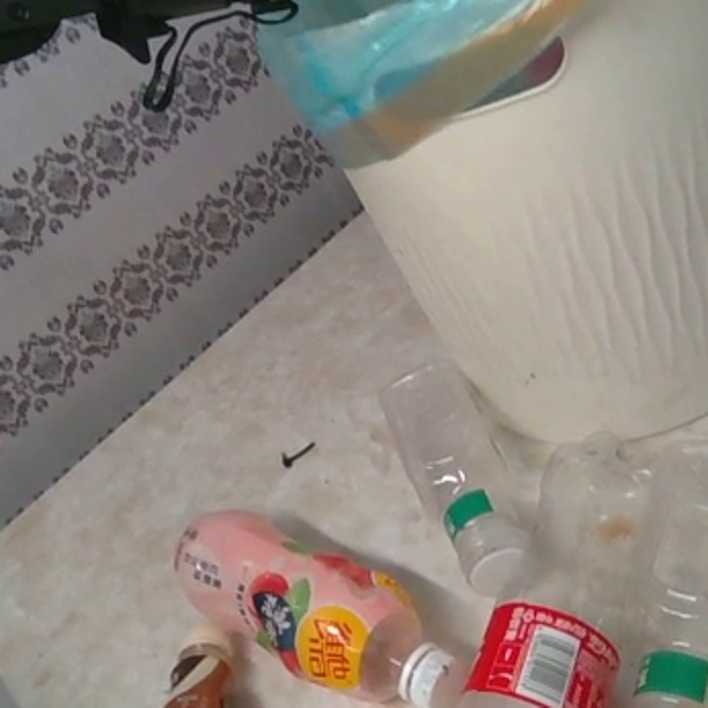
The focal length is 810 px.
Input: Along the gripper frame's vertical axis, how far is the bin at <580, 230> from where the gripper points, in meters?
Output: 0.044 down
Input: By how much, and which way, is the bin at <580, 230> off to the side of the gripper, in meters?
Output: 0.120 to the right
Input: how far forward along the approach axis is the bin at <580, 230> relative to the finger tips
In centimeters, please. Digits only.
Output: 31.7
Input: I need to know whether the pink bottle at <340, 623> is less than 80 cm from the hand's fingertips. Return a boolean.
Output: True
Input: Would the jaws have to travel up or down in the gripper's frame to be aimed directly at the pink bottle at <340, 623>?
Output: down
